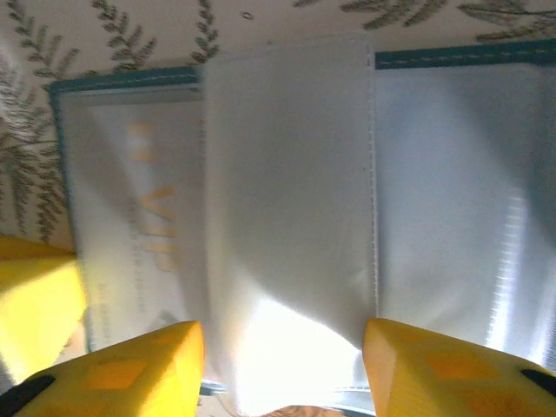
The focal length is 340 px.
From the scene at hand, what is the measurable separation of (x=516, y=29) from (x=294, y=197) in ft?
0.21

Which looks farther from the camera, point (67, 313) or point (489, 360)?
point (67, 313)

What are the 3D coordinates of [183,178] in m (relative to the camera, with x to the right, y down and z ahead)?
(-0.030, -0.009, 0.104)

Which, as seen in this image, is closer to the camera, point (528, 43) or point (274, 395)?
point (528, 43)

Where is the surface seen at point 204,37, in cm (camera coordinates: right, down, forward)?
(-2.2, -4.8, 9.6)

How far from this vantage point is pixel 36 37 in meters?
0.11

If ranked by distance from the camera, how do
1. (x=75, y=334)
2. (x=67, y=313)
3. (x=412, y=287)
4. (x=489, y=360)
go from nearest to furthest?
(x=489, y=360)
(x=412, y=287)
(x=67, y=313)
(x=75, y=334)

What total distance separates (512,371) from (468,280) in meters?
0.02

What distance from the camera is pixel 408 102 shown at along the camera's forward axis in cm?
8.0

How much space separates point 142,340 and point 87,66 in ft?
0.29

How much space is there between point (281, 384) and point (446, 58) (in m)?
0.10

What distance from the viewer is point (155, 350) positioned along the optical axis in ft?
0.24

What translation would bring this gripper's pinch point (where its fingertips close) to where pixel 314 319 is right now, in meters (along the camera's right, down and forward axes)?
(0.009, -0.004, 0.005)

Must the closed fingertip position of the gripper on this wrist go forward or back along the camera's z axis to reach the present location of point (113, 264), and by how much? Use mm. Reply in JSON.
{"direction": "forward", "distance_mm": 24}

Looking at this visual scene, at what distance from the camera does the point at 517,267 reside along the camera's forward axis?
0.263 feet

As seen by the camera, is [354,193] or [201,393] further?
[201,393]

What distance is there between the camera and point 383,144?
0.08 meters

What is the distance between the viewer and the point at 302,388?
10.6 cm

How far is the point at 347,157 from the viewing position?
8.7cm

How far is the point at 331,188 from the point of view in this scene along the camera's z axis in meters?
0.09

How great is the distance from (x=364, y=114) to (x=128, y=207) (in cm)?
8.0

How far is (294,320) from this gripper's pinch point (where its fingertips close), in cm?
0.7

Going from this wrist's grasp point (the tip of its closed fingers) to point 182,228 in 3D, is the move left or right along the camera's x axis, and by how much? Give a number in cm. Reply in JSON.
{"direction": "left", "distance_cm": 3.3}

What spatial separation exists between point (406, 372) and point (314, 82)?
69 mm

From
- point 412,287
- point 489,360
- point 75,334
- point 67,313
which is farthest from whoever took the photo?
point 75,334

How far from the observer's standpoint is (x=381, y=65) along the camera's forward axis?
82 millimetres

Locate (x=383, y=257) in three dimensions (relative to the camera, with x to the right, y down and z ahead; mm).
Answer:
(27, 13, 90)
